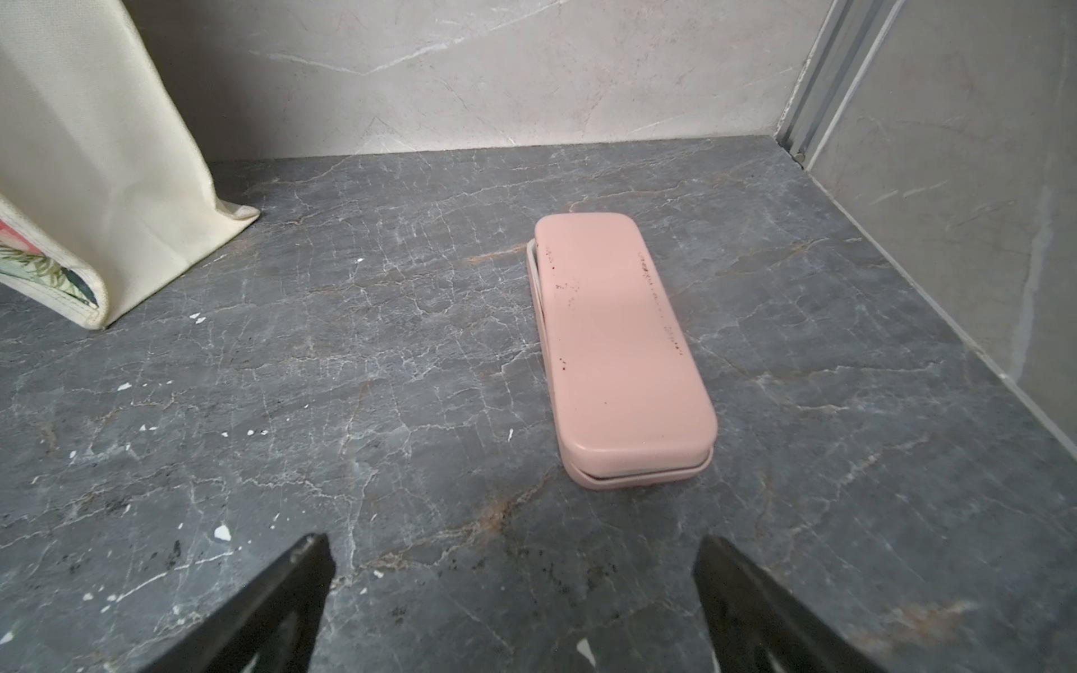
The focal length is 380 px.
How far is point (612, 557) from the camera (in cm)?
15.7
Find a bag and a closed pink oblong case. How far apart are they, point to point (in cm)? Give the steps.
Bag: at (86, 174), depth ~ 23.7 cm
Closed pink oblong case: at (617, 345), depth ~ 18.9 cm
Offset in the image plane ~ 33.8 cm
Depth offset = 23.7 - 18.9 = 4.8 cm
Distance = sqrt(offset in the image plane**2 + depth offset**2) = sqrt(33.8**2 + 4.8**2) = 34.1 cm
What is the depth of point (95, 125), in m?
0.233
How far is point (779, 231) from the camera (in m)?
0.290
